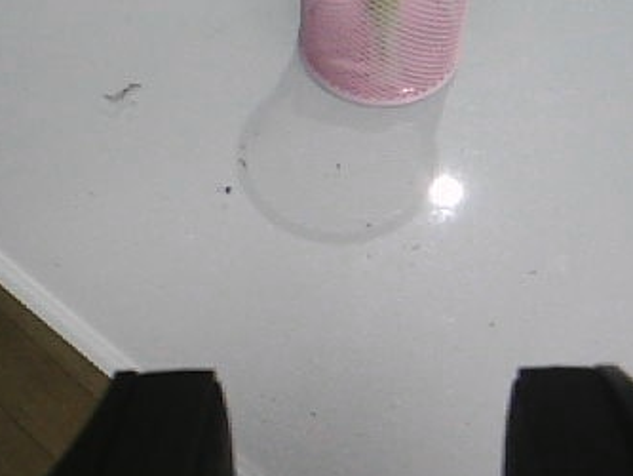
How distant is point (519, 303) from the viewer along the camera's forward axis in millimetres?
397

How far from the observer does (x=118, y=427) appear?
10.4 cm

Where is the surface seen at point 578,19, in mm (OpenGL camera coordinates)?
(136, 113, -478)

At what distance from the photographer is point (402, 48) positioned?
411 millimetres

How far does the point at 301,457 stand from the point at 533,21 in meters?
0.255

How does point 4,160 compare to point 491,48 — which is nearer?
point 4,160

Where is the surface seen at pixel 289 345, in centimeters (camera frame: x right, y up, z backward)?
(-1.1, -4.4, -38.5)

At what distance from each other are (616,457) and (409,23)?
0.320 meters

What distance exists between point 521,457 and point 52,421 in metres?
1.088

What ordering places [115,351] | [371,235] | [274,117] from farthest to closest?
[274,117] > [371,235] > [115,351]

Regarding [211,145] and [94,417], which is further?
[211,145]

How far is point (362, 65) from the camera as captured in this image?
42.2 centimetres

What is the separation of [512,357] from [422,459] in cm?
5.8

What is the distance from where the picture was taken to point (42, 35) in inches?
18.23

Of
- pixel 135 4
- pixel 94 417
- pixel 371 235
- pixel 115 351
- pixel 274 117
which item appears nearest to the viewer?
pixel 94 417

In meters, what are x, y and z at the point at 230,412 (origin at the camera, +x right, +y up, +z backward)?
(-0.033, -0.067, -0.370)

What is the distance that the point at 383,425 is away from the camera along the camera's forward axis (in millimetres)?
369

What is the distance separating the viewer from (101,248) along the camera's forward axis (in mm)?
405

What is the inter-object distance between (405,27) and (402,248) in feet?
0.314

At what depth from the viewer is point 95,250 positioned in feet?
1.328

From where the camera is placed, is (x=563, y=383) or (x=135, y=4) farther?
(x=135, y=4)

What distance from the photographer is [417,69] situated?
16.76 inches

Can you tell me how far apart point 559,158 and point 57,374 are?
85.9 cm
